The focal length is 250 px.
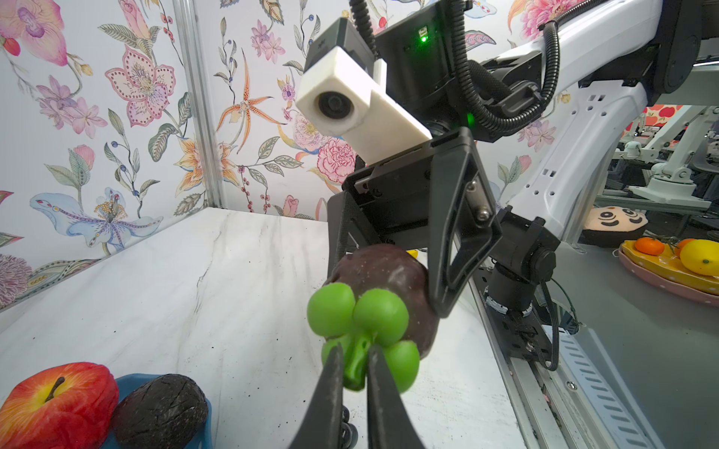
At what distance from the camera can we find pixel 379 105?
5.50 inches

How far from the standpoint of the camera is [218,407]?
0.27 meters

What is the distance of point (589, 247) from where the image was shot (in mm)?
637

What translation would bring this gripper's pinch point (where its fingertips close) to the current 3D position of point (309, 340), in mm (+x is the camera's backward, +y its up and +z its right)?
(-253, -107, -65)

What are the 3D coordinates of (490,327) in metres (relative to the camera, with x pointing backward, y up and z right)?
(-0.386, -0.156, 0.205)

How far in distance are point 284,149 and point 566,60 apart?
0.64 metres

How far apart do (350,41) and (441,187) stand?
0.09 meters

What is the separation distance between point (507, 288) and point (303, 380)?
12.51 inches

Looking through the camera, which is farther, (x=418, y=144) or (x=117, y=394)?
(x=117, y=394)

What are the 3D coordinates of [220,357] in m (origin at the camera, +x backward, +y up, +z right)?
(-0.320, -0.165, -0.172)

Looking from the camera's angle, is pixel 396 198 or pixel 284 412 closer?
pixel 396 198

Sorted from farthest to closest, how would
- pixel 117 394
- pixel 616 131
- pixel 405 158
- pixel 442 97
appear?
pixel 616 131 → pixel 117 394 → pixel 442 97 → pixel 405 158

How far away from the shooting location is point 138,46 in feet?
1.83

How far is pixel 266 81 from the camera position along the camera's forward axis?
676 mm

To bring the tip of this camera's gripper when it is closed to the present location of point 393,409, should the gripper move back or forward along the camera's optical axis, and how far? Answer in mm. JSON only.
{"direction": "back", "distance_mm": 30}

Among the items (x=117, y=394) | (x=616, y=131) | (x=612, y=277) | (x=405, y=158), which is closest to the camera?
(x=405, y=158)

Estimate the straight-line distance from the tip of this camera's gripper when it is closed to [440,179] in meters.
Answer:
0.09

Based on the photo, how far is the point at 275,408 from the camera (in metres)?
0.27

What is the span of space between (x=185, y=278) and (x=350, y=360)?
483 millimetres

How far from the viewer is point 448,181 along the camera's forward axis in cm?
12.6

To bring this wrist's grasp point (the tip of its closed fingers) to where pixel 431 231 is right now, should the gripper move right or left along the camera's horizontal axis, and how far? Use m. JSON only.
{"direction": "right", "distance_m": 0.036}

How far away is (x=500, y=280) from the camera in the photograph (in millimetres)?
395

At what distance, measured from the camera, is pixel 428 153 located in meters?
0.15

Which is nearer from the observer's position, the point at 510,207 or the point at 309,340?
the point at 309,340

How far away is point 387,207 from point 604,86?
0.36 metres

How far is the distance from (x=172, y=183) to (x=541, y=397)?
2.791 ft

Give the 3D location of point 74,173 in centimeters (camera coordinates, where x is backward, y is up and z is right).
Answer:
(-46.7, 7.9, -52.3)
